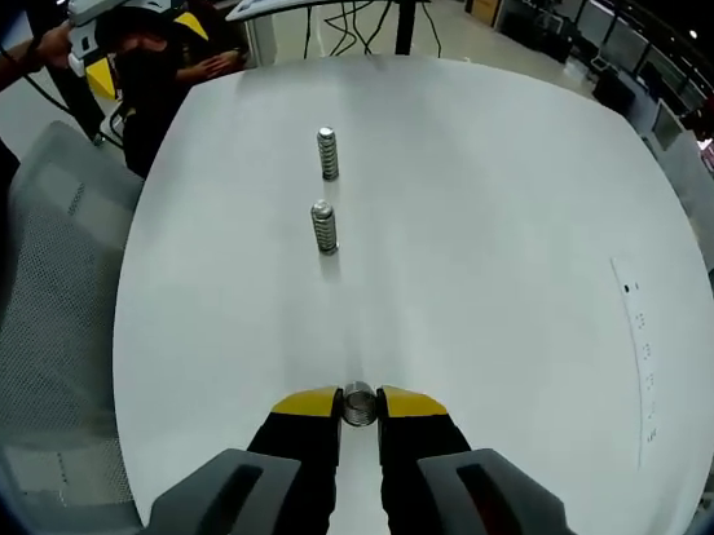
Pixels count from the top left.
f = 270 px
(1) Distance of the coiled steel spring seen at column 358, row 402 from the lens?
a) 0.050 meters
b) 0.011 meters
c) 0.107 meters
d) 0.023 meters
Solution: c
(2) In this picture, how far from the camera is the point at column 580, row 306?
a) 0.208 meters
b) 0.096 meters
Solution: a
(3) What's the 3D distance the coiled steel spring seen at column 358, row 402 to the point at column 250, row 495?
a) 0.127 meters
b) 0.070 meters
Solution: b
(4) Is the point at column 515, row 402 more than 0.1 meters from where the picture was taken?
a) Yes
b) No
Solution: a
